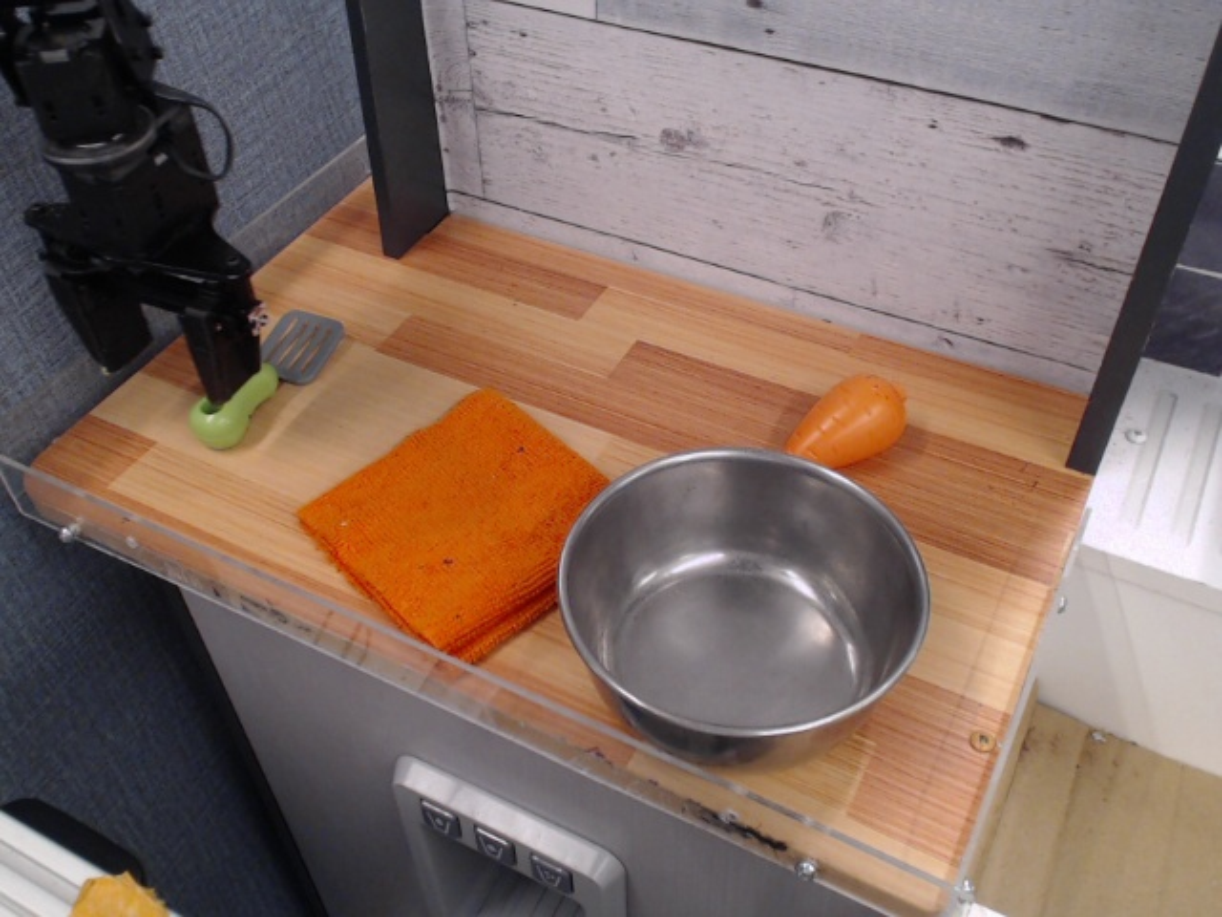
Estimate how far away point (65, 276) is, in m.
0.45
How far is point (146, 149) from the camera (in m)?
0.41
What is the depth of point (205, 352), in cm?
44.3
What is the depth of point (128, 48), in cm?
38.3
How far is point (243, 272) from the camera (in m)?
0.42
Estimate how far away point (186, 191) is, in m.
0.44
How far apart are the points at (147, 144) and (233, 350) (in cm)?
8.9
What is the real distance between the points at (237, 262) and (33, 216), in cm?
9.3
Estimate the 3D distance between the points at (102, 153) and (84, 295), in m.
0.08
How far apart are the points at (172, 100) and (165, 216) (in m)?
0.04
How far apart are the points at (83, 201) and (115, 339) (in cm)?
7.8
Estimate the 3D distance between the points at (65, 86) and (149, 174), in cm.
4.2
